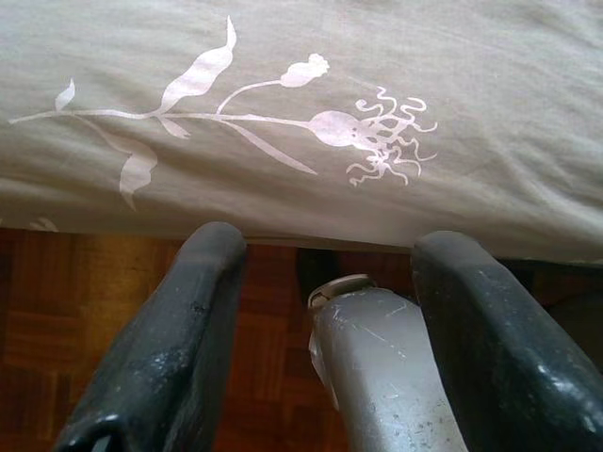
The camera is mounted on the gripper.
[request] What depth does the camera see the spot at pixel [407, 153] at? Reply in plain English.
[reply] The distance from the camera to the spot at pixel [407, 153] is 23.6 cm.
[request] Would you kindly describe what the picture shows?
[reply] The picture shows two dark gripper fingers and a scuffed grey object in front of a fabric bearing a pale botanical print, with a reddish-brown wooden floor below.
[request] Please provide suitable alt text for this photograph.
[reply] A robotic gripper with two dark fingers faces the edge of a fabric-covered surface decorated with a plant motif.
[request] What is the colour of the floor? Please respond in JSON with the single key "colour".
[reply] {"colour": "reddish-brown"}
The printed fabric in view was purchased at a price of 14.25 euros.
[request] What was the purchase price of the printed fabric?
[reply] The printed fabric was purchased for 14.25 euros.
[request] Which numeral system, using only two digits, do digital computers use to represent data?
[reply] The binary system
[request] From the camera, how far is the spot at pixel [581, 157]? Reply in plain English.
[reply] The spot at pixel [581, 157] sits 23.7 cm from the camera.
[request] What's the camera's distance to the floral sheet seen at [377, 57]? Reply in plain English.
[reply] The distance from the camera to the floral sheet seen at [377, 57] is 23.3 cm.
